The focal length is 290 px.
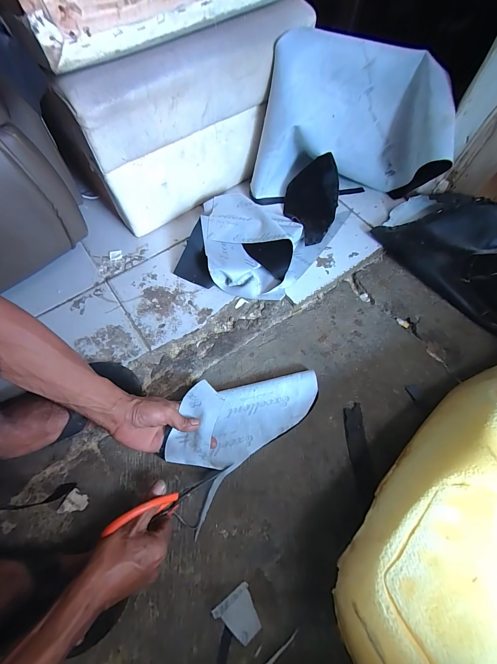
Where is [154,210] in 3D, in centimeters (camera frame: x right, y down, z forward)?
(-20.9, -27.1, 64.3)

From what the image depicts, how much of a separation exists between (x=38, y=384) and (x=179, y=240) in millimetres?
438

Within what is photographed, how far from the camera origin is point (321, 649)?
381 mm

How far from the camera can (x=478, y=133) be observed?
57.1cm

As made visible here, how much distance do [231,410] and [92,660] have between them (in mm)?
363

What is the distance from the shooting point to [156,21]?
0.423 meters

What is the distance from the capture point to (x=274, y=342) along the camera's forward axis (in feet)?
1.940

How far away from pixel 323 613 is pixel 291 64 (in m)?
0.929

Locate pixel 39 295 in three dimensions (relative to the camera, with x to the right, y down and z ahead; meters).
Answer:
(-0.443, -0.078, 0.610)

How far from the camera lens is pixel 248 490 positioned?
1.528ft

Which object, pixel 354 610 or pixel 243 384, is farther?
pixel 243 384

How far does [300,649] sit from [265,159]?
2.814ft

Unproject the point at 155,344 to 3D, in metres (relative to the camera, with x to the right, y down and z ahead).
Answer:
(-0.184, 0.025, 0.570)

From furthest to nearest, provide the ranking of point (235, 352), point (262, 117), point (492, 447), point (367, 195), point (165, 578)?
point (367, 195) → point (262, 117) → point (235, 352) → point (165, 578) → point (492, 447)

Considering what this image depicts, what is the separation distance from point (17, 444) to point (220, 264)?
45.5 centimetres

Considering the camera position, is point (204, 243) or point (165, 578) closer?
point (165, 578)

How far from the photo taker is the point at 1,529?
44.5cm

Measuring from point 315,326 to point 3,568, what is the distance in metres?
0.604

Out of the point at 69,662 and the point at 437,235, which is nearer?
the point at 69,662

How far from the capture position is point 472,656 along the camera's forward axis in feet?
0.952

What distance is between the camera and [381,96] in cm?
62.4

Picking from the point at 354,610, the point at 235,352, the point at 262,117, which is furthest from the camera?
the point at 262,117

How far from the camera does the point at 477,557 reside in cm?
32.3
